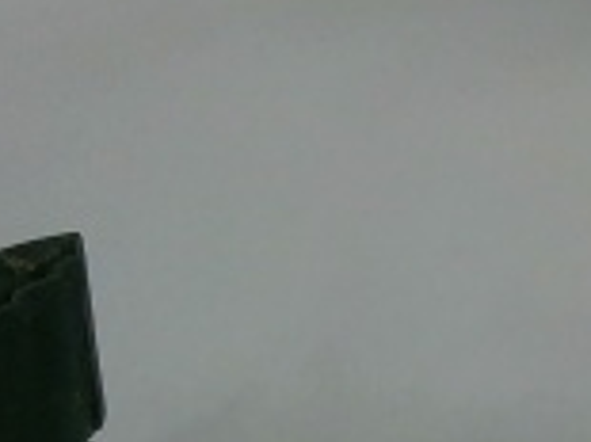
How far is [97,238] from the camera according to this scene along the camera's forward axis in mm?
219

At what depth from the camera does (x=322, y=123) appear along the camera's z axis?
0.246 metres

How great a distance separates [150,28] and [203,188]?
0.085m

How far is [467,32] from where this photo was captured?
0.276 m

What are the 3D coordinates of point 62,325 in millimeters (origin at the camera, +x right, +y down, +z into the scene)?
(-23, 10, 86)

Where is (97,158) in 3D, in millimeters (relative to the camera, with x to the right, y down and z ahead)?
(-54, -17, 242)

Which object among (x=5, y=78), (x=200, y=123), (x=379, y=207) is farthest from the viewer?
(x=5, y=78)

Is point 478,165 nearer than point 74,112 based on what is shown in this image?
Yes

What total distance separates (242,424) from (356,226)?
0.204 ft

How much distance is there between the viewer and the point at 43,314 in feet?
0.274

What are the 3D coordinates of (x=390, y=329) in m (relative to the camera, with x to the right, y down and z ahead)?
(0.022, 0.025, 0.190)

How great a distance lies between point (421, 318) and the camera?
0.628 feet

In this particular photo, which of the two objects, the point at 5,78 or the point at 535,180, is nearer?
the point at 535,180

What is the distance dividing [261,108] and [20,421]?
0.181 m

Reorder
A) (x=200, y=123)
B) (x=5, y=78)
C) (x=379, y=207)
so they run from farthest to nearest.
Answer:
(x=5, y=78) > (x=200, y=123) > (x=379, y=207)

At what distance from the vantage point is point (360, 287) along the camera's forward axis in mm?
200

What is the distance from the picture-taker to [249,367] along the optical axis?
186mm

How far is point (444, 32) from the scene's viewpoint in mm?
277

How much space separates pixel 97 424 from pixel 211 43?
0.671ft

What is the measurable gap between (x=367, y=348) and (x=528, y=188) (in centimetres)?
6.8

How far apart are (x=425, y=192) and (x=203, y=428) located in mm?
87

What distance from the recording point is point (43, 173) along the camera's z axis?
0.239 m

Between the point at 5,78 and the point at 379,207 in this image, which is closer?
the point at 379,207
